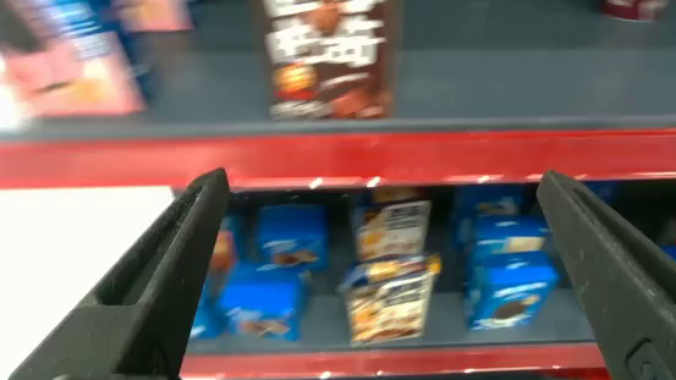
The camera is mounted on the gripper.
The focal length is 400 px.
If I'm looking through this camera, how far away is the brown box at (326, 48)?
The estimated depth of the brown box at (326, 48) from the camera is 30 centimeters.
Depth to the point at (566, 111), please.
The point at (566, 111) appears at a camera distance of 32 centimeters.
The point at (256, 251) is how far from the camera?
The camera is separated from the point at (256, 251) by 72 centimeters.
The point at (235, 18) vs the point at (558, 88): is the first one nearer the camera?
no
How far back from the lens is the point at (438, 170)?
Seen from the camera, the point at (438, 170) lies at a depth of 32 centimeters.
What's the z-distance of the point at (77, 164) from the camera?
From where the picture was taken, the point at (77, 164) is about 33 centimeters away.
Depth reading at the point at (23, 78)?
The point at (23, 78) has a depth from the camera of 32 centimeters.
